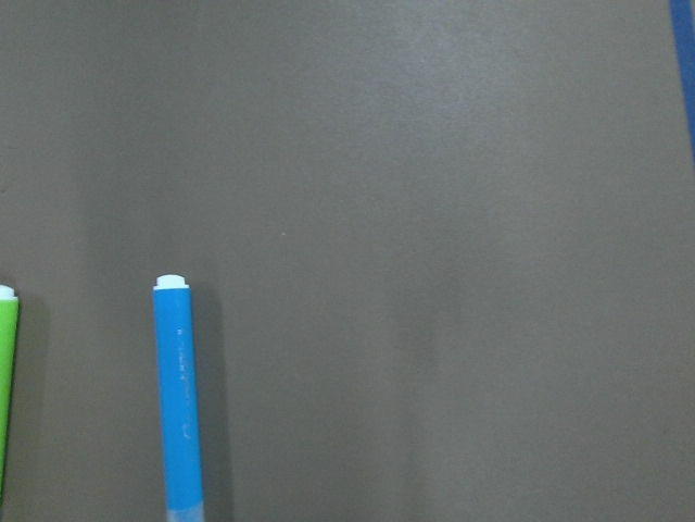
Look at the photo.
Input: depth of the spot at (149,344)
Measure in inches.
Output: 8.5 in
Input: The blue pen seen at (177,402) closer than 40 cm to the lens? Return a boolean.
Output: true
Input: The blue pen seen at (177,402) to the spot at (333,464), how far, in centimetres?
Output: 6.9 cm
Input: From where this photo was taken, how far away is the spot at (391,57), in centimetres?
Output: 22.4 cm
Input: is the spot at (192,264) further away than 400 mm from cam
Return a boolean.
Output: false
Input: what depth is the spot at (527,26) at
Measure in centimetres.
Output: 22.3 cm
